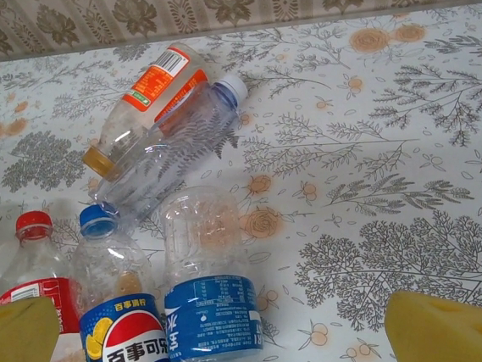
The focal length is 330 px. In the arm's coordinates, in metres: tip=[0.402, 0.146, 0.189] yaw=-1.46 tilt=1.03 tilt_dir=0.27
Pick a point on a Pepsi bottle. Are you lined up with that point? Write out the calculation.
Pepsi bottle: at (125, 342)
Where the gripper would land if lowered vertically: (283, 360)
Offset right in the image ~ -0.095 m
Offset up in the image ~ 0.010 m
Image right, in the arm's axes = (cos(yaw), sin(yaw)) = (cos(-1.46), sin(-1.46)) = (0.111, -0.994)
Image up, in the arm's axes = (-sin(yaw), cos(yaw)) = (0.994, 0.111)
Move = offset right * image right + offset up * image up = -0.095 * (0.111, -0.994) + 0.010 * (0.994, 0.111) = (-0.001, 0.096) m
Target = tip + move = (0.402, 0.146) + (-0.001, 0.096) = (0.401, 0.242) m
Length of the move = sqrt((-0.001)**2 + 0.096**2) = 0.096 m
Lined up (within 0.02 m)? 0.096 >= 0.02, so no
